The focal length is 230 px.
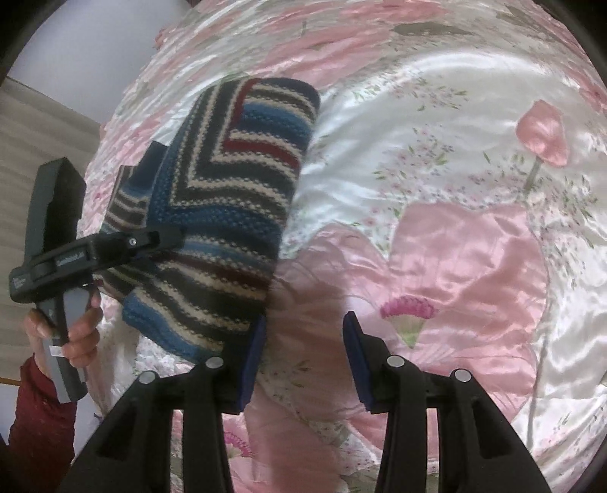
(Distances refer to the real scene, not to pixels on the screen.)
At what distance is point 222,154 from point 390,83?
18.0 cm

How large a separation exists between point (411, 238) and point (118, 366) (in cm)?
43.4

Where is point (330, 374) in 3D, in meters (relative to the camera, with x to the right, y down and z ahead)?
(0.021, 0.081, 0.149)

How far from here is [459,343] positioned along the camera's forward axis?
0.362ft

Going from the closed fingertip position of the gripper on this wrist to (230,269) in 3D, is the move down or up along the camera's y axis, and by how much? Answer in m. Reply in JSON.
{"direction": "up", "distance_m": 0.029}

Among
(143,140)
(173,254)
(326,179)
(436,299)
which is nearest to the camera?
(436,299)

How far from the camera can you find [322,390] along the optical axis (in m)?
0.148

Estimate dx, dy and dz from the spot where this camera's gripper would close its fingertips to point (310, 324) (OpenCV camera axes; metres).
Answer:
(0.006, 0.011, 0.037)

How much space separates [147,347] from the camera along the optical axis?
243mm

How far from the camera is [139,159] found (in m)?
0.356

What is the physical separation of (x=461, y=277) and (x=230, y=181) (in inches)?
7.05

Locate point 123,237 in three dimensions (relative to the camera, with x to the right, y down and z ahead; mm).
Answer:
(-123, -15, 127)

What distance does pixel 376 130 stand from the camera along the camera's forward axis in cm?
17.8

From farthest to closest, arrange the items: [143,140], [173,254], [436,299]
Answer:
[143,140], [173,254], [436,299]

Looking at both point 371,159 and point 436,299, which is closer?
point 436,299

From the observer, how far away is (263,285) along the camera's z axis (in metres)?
0.170

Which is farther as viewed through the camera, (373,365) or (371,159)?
(371,159)

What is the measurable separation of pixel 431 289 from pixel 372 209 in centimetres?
7.2

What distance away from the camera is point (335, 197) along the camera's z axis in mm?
184

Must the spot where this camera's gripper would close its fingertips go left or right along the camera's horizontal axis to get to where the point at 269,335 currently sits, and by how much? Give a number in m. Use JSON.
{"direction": "left", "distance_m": 0.026}

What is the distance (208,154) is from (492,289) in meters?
0.239

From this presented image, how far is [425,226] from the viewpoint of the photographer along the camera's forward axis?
0.143 m

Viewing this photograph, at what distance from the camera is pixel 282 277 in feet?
0.623

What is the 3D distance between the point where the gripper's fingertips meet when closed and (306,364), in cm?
5.0

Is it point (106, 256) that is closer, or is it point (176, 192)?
point (106, 256)

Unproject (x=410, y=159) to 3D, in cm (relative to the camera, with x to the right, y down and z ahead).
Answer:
(8.7, -7.8, 15.7)

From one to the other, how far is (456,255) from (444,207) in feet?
0.116
